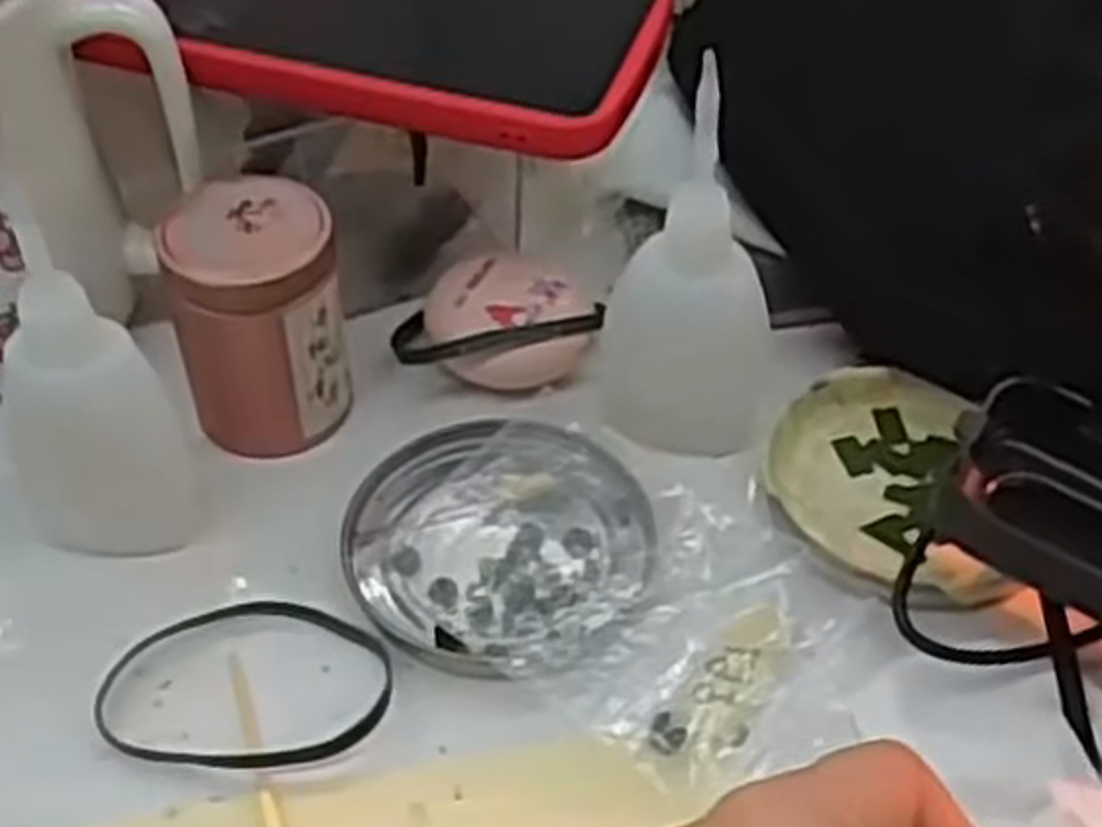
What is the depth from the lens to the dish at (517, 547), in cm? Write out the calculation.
Edge pixels: (339, 547), (656, 547)
Real size parallel to the image plane ≈ 8.2 cm
Apparent size = 656 − 339 = 317 px
Focal length ≈ 1430 px
Distance from the camera = focal length × real size ÷ apparent size = 1430 × 8.2 ÷ 317 = 37.0 cm
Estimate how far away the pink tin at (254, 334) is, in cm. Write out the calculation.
Edge pixels: (238, 176), (272, 458)
Real size parallel to the image plane ≈ 7.7 cm
Apparent size = √((272 − 238)² + (458 − 176)²) = 284 px
Distance from the camera = focal length × real size ÷ apparent size = 1430 × 7.7 ÷ 284 = 38.8 cm
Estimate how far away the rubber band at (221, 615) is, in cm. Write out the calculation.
Edge pixels: (94, 694), (393, 692)
Real size parallel to the image plane ≈ 7.3 cm
Apparent size = √((393 − 94)² + (694 − 692)²) = 299 px
Distance from the camera = focal length × real size ÷ apparent size = 1430 × 7.3 ÷ 299 = 34.9 cm
